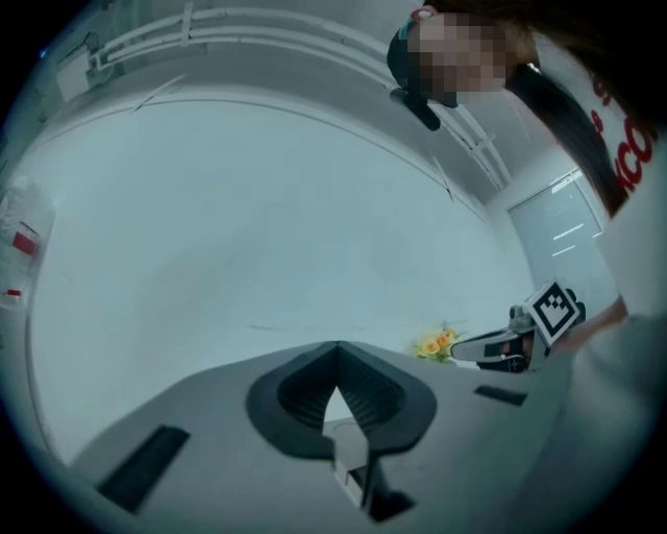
### Does the camera see the spot at (210, 328) from a shorter distance than the spot at (288, 176)? Yes or no?
yes

### is the camera less than 20 inches away from the spot at (297, 300)
Yes or no?
yes

### How far back from the spot at (231, 338) is the spot at (273, 132) along the optical axis, in inches?
9.2 inches

### Say whether the spot at (290, 338) sits closer to the lens than the spot at (398, 204) does. Yes or no?
yes

